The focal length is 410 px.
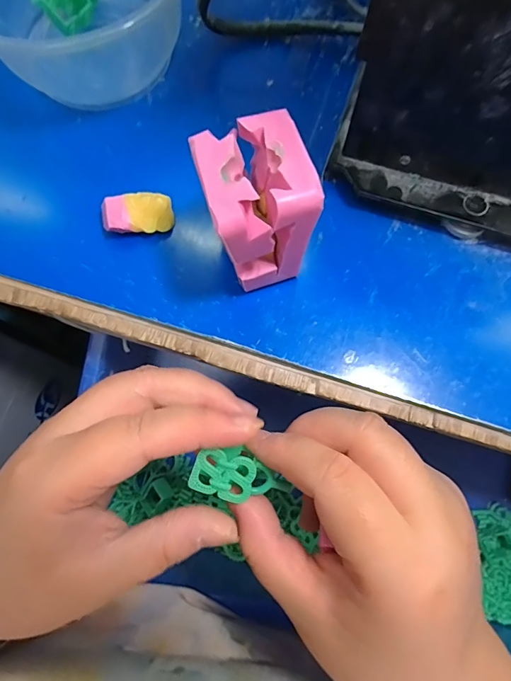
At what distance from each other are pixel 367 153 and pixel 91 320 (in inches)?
6.67

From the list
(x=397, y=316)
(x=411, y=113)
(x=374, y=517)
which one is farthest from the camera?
(x=397, y=316)

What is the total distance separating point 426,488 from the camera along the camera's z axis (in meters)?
0.136

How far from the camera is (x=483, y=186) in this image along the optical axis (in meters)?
0.208

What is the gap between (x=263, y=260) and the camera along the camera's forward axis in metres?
0.197

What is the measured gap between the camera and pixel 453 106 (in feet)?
0.569

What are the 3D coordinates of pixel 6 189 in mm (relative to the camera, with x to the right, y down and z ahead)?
(-190, -115, 313)

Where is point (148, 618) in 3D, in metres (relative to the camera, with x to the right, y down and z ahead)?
(-0.064, 0.166, 0.246)

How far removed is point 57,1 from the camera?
0.797 feet

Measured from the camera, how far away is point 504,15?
132 millimetres

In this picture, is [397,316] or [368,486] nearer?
[368,486]

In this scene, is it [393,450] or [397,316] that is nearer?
[393,450]

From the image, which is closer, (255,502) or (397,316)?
(255,502)

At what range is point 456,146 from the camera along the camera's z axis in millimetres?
193

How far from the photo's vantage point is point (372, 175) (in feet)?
0.713

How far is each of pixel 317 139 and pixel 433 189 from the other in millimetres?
73

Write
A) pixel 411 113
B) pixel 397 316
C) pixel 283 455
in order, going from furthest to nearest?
pixel 397 316 → pixel 411 113 → pixel 283 455

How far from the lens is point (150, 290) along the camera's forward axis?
0.218m

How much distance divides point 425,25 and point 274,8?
171 millimetres

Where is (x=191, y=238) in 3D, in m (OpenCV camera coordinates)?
(-0.035, -0.056, 0.226)

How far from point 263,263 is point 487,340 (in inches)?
4.76

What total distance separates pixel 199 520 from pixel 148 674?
98mm

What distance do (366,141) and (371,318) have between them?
0.291 ft
